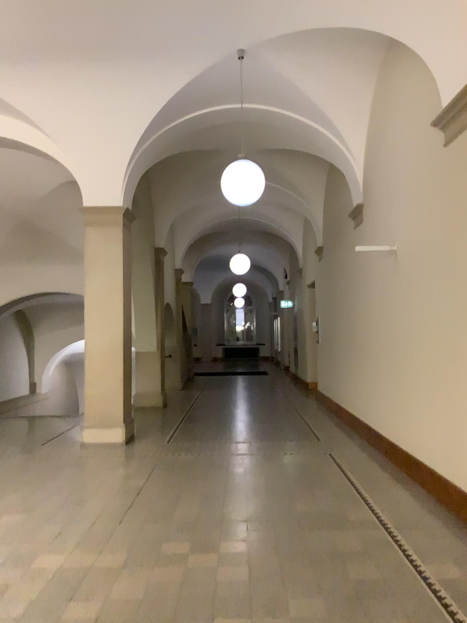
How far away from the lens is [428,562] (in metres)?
3.31

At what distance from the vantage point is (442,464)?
4.83 metres

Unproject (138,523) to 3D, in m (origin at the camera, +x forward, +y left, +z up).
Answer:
(3.98, 0.72, -1.68)

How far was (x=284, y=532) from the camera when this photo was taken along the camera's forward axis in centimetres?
378

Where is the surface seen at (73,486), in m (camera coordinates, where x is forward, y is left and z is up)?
(4.82, 1.49, -1.70)

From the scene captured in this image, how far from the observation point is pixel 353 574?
315 cm

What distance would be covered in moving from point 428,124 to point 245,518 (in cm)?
373

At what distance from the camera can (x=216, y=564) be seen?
3.30 metres

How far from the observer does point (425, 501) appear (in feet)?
14.7

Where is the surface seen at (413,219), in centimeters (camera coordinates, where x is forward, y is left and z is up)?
(498, -175, 83)

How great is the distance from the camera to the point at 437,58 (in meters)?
4.11

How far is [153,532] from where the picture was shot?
379cm

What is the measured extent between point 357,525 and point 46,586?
2.22 meters

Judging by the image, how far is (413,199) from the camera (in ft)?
16.3
